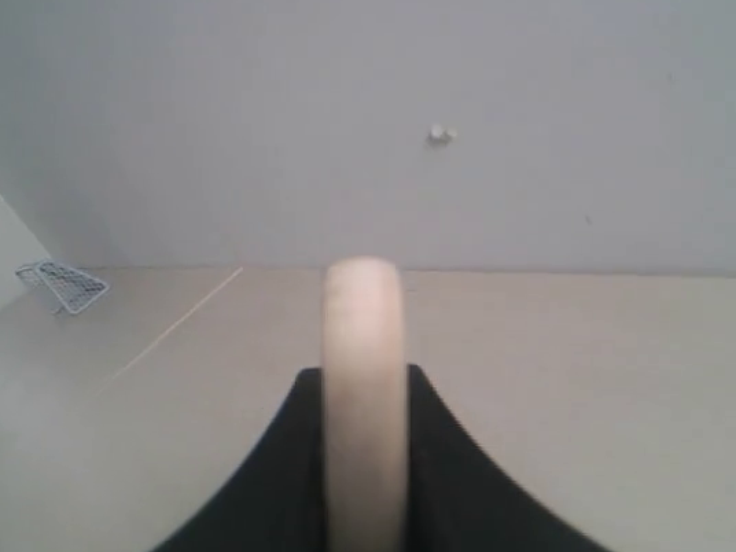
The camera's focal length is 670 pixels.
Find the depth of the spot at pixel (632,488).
326 millimeters
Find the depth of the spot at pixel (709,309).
389 millimeters
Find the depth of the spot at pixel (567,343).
433 millimeters
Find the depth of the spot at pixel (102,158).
1103 millimeters
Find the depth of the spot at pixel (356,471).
88 millimeters
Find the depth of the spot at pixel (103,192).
1223 millimeters
